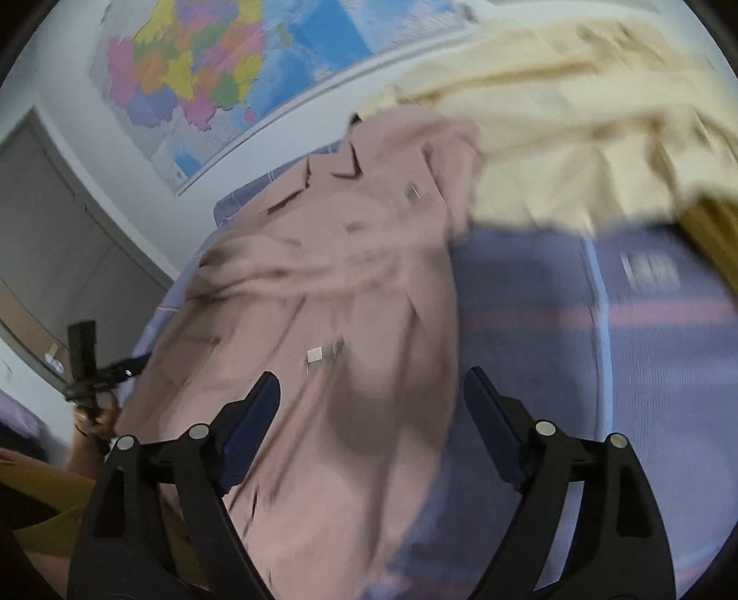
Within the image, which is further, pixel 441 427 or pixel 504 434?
pixel 441 427

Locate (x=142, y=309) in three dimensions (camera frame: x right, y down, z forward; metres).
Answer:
(-1.221, 0.033, 1.173)

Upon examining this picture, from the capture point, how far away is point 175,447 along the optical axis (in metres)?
0.057

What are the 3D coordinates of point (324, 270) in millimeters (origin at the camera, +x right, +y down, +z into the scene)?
(-37, -27, 231)

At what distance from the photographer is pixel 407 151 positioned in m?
0.232

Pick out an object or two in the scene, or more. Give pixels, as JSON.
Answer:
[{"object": "coloured wall map", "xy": [207, 78]}]

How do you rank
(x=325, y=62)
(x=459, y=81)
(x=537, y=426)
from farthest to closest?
(x=325, y=62) → (x=459, y=81) → (x=537, y=426)

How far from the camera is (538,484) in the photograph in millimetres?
47

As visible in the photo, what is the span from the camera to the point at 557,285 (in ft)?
0.485

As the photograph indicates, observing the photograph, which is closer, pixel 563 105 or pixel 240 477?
pixel 240 477

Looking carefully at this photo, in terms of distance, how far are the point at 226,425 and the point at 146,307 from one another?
1612 mm

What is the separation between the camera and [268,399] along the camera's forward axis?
0.096m

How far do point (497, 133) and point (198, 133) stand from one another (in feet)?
2.092

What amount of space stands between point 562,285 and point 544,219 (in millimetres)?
57

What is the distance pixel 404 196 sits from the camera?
8.65 inches

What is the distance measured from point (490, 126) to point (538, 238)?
111 millimetres

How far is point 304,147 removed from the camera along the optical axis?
17.30 inches

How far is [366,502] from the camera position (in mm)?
117
